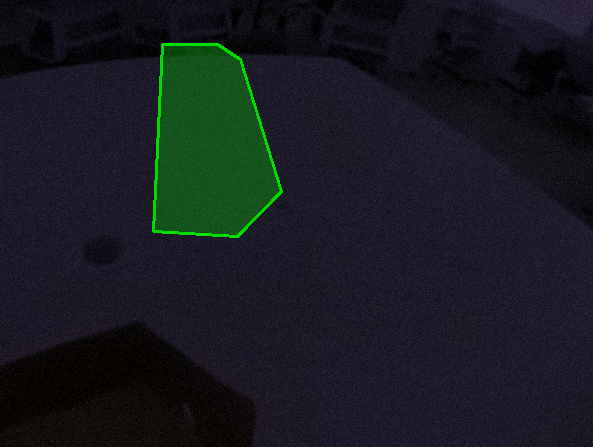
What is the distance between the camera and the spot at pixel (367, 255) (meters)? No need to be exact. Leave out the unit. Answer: 0.51
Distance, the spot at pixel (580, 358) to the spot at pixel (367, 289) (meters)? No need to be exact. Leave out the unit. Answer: 0.24
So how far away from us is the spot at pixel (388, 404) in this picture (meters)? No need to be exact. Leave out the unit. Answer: 0.35
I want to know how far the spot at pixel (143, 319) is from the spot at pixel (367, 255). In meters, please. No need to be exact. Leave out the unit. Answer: 0.24
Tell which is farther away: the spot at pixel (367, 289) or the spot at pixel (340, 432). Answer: spot at pixel (367, 289)
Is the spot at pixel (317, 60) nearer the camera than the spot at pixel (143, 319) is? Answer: No.
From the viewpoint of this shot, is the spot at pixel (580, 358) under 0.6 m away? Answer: Yes.
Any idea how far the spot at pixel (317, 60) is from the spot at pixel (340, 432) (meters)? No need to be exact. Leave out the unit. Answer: 0.95
